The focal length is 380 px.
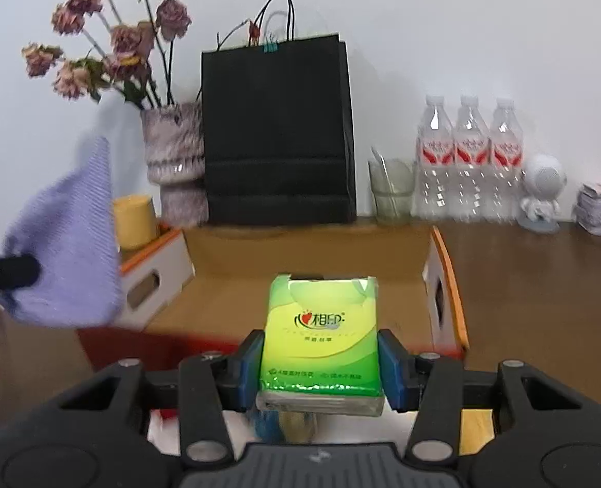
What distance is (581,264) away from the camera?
0.453 m

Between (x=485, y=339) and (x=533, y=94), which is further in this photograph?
(x=533, y=94)

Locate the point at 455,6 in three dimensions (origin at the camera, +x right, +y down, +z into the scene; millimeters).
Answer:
(268, -422, 544)

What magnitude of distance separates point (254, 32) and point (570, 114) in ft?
1.949

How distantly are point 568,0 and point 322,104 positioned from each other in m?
0.517

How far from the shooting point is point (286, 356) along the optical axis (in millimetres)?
122

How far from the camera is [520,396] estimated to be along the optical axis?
0.068 meters

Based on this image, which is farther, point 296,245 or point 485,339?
point 296,245

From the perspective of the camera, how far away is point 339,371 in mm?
118

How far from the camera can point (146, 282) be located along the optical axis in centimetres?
42.7

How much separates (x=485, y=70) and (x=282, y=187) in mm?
419

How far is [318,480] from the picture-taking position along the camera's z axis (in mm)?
49

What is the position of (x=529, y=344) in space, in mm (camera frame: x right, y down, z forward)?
(222, 99, 319)

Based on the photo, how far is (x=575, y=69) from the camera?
1.692 ft

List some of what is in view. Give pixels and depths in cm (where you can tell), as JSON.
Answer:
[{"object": "glass", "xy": [390, 191]}, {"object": "green tissue pack", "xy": [321, 335], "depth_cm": 12.6}]

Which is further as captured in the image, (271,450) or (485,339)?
(485,339)

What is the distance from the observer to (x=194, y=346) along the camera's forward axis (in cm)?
27.2

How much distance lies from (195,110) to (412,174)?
1.361 ft
